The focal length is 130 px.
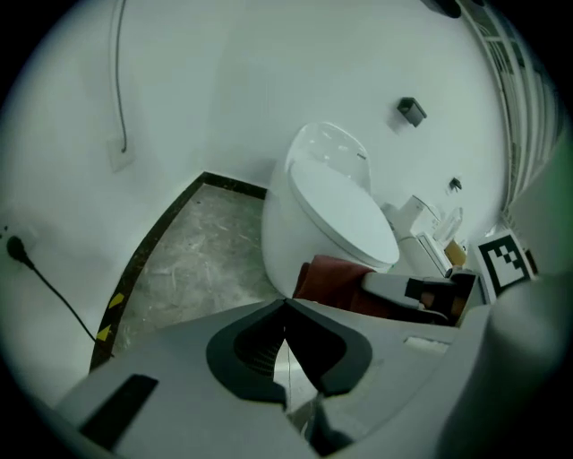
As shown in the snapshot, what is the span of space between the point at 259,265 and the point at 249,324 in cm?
55.7

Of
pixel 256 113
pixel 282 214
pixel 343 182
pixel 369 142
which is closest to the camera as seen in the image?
pixel 282 214

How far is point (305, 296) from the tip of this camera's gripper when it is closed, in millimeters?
82

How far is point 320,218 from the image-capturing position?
238 millimetres

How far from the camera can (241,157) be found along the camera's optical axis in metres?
0.779

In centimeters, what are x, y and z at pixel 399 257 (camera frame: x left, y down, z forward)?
(-90.0, 21.1, 87.2)

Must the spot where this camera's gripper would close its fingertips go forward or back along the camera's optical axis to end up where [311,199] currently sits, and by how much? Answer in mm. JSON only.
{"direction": "forward", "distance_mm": 157}

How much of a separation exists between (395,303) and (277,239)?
1.008 ft

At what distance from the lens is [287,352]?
391 millimetres

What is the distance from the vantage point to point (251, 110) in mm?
594

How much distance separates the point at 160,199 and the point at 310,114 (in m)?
0.872

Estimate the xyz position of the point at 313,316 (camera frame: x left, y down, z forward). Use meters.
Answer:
(-0.018, 0.053, 0.075)

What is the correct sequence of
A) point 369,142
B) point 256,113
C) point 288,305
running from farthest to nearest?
point 369,142, point 256,113, point 288,305

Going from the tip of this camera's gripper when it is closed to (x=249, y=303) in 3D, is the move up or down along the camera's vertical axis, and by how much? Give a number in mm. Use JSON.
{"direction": "down", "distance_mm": 223}

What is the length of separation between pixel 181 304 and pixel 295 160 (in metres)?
0.627

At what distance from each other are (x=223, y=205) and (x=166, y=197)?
0.336 metres

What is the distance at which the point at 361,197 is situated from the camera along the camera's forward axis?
388mm

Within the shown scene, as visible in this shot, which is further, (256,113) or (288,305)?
(256,113)

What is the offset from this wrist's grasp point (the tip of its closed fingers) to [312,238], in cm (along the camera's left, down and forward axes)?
(-4.6, -3.8, 15.5)

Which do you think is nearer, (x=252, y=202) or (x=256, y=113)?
(x=256, y=113)

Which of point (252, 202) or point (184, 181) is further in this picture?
point (252, 202)

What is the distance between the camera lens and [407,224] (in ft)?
2.710

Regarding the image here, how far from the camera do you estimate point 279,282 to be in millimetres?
444

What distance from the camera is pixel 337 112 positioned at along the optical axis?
0.604 meters

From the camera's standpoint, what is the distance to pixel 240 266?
56.4 centimetres

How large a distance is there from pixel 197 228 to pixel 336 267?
66.7 centimetres

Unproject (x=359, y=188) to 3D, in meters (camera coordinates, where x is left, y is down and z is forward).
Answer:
(-0.270, -0.155, 0.447)
